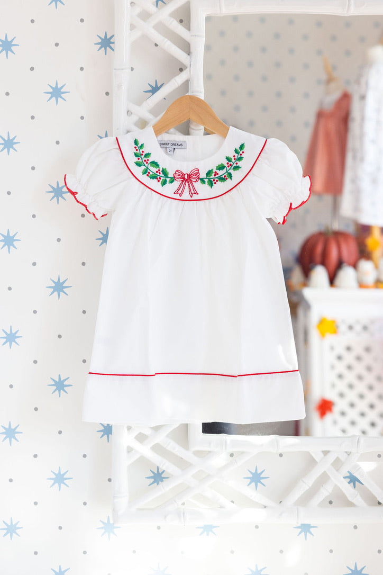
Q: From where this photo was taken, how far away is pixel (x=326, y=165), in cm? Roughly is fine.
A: About 126 cm.
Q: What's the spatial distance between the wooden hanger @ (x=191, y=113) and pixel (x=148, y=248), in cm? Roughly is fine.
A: They're about 22 cm apart.
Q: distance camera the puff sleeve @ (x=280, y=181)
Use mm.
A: 1155 mm.
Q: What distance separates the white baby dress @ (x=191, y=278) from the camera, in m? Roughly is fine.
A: Roughly 1.16 m.
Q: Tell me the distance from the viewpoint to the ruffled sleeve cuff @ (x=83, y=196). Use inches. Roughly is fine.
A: Maybe 46 in.
